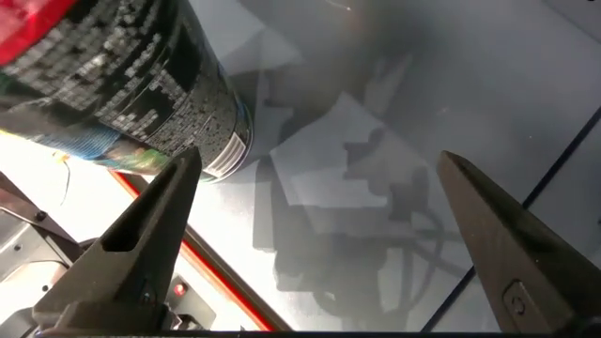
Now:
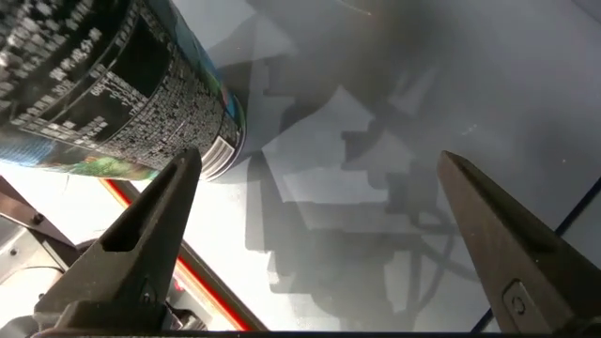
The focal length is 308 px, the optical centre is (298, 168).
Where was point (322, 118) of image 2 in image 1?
[326, 125]
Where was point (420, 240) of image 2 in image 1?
[415, 240]
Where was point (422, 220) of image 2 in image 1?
[414, 219]
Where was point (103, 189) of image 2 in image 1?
[115, 188]
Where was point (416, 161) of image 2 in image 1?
[412, 167]
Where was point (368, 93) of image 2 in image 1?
[368, 103]
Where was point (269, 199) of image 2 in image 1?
[275, 200]
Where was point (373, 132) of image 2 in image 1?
[372, 139]
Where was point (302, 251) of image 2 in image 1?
[306, 248]
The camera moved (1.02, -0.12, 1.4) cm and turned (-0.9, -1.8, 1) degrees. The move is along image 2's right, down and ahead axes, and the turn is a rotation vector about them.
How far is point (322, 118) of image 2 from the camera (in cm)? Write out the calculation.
Match in image 1: (326, 125)
Lens distortion: small
With the camera's turn undone = (326, 125) rotated by (0.9, 1.8, -1) degrees = (335, 119)
Shift in x = 335 - 322 = 13 px
Pixels from centre = 335 - 298 = 37 px
Depth = (focal length * move right - pixels from centre * move ahead) / shift = (308 * 1.02 - 37 * 1.4) / 13 = (314.16 - 51.8) / 13 = 262.36 / 13 = 20.2 cm
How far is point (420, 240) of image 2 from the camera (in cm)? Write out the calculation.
Match in image 1: (415, 240)
Lens distortion: small
With the camera's turn undone = (415, 240) rotated by (0.9, 1.8, -1) degrees = (427, 234)
Shift in x = 427 - 420 = 7 px, too small to triangulate
Depth by eye ≈ 19.5 cm
